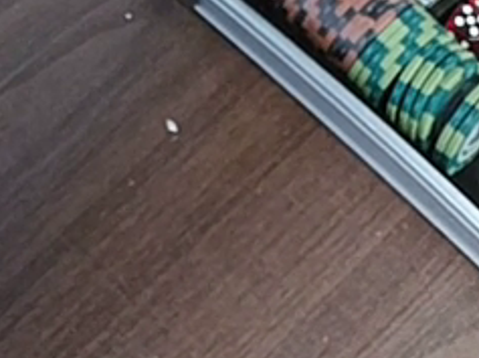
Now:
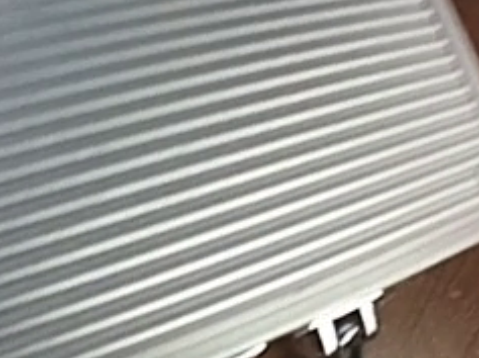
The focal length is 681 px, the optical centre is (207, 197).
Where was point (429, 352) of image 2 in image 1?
out of view
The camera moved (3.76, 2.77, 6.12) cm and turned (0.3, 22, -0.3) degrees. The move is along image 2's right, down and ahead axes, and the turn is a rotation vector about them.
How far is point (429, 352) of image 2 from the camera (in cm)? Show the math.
Same point in image 1: out of view, so can't triangulate
Estimated depth ≈ 22.6 cm
